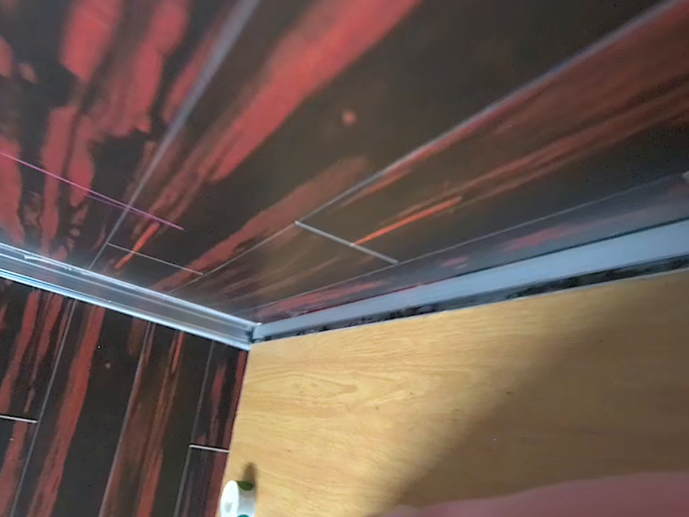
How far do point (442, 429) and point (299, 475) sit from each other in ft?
0.741

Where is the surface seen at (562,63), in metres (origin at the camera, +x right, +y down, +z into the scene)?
(0.088, -0.072, 0.200)

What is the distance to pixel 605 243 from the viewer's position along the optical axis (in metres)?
0.330

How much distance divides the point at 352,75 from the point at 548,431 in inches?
9.58

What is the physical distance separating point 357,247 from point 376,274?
6.9cm

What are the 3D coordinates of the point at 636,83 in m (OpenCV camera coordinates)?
(0.120, -0.066, 0.204)

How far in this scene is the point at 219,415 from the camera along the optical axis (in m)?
0.783

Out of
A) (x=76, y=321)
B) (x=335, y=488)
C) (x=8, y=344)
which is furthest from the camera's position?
(x=76, y=321)

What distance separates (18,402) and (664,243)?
2.500 ft

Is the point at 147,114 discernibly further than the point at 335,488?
No

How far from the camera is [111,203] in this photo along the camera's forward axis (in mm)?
397

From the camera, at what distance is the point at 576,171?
0.264 m

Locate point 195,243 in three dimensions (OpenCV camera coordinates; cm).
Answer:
(-14.8, -1.2, 45.7)

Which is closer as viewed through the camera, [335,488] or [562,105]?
[562,105]

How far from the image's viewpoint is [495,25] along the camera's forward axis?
0.617ft

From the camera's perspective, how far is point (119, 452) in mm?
679

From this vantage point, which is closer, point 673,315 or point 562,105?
point 562,105

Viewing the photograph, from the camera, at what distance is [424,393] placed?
1.330 feet

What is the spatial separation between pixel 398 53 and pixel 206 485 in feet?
2.445

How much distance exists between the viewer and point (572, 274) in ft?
1.105

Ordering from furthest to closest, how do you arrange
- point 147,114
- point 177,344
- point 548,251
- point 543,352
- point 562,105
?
1. point 177,344
2. point 548,251
3. point 543,352
4. point 147,114
5. point 562,105

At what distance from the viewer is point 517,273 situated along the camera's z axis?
374 mm

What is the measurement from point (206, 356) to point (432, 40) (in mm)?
703
